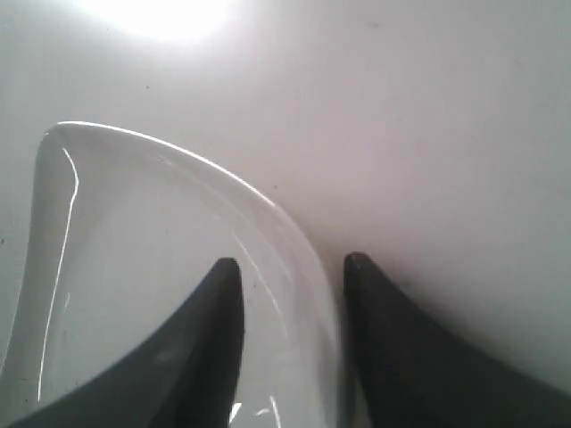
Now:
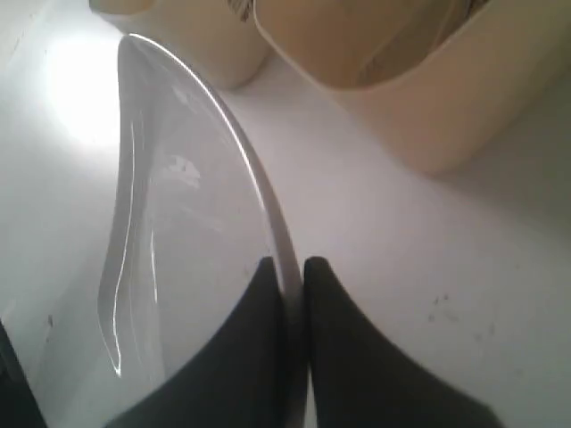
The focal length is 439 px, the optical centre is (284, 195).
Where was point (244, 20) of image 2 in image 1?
out of view
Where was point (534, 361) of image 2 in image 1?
out of view
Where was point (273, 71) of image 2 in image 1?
out of view
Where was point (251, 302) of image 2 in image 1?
on the gripper
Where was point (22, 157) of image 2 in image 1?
out of view
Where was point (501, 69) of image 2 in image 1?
out of view
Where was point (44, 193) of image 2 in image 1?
out of view
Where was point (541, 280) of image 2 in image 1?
out of view
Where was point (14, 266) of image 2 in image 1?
out of view
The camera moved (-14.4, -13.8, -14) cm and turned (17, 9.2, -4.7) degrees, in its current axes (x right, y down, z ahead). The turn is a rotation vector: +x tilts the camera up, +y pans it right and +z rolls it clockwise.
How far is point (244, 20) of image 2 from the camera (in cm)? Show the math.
Same point in image 1: out of view, so can't triangulate
Depth by eye ≈ 47.4 cm
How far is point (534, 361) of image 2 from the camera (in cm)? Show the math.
Same point in image 1: out of view, so can't triangulate
Depth by eye ≈ 28.9 cm
